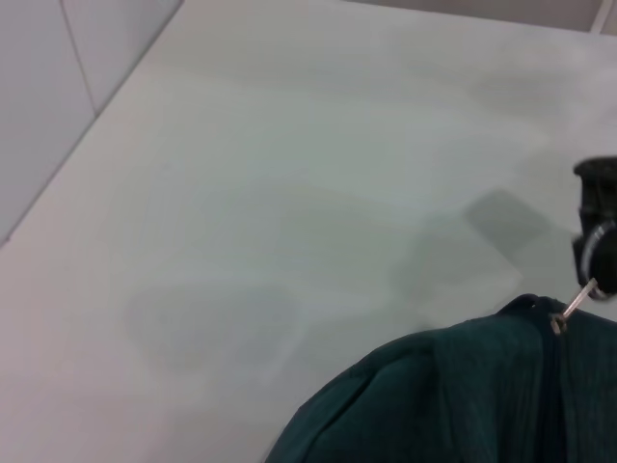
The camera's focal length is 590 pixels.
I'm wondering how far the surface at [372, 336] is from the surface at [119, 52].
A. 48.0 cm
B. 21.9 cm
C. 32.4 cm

C

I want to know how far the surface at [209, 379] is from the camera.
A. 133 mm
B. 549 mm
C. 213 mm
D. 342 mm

D

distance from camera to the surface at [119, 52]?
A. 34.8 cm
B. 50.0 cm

B

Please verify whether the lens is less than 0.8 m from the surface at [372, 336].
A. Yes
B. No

A

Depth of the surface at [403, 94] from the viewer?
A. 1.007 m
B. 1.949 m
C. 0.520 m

C

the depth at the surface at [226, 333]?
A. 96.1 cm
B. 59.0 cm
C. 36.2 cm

C

